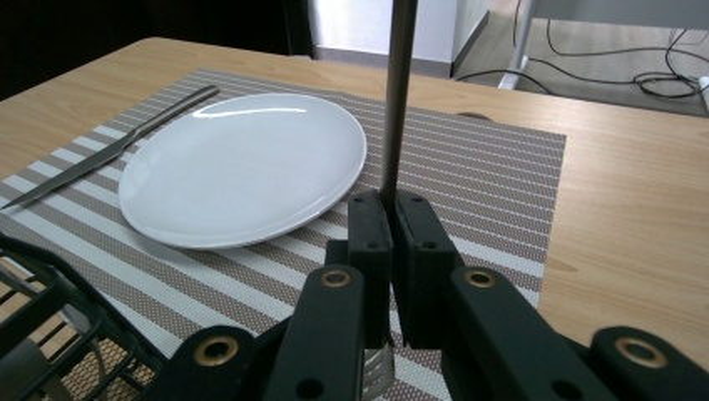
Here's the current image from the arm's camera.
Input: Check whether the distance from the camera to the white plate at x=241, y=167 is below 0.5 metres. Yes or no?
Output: yes
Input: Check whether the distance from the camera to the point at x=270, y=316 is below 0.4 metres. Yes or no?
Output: yes
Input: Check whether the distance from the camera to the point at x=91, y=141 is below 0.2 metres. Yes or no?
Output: no
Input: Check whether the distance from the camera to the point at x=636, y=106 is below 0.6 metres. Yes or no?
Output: no
